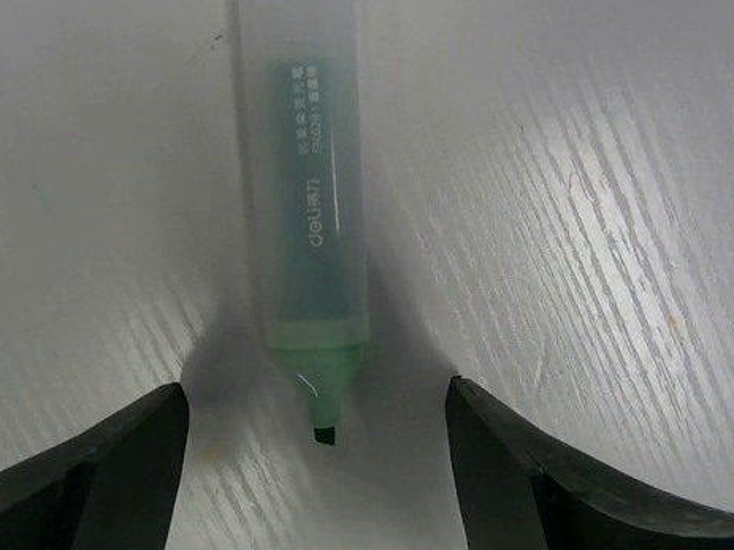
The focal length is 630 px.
(1) The uncapped green highlighter near x=303, y=198 is how far from pixel x=474, y=135?
Solution: Approx. 40 millimeters.
(2) depth of the uncapped green highlighter near x=303, y=198
Solution: Approx. 141 millimeters.
(3) So how far away from us is pixel x=474, y=135 in this picture?
Solution: Approx. 140 millimeters.
(4) Need depth of pixel x=455, y=462 from the camera.
Solution: Approx. 138 millimeters.
(5) What's the range from the camera to pixel x=615, y=15?
Solution: Approx. 136 millimeters.
(6) Is distance camera to pixel x=661, y=446 smaller than 400 millimeters? Write 1 for yes and 0 for no.
Solution: 1
(7) the depth at pixel x=561, y=251?
Solution: Approx. 144 millimeters.
(8) Guess how far pixel x=91, y=94 is from the lens.
Solution: Approx. 139 millimeters.
